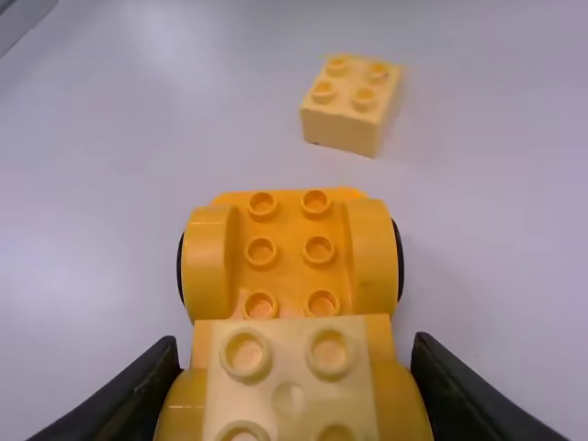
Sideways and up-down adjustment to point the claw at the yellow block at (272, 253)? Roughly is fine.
Left 7 mm / up 24 mm.
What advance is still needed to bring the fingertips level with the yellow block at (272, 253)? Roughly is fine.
~14 mm.
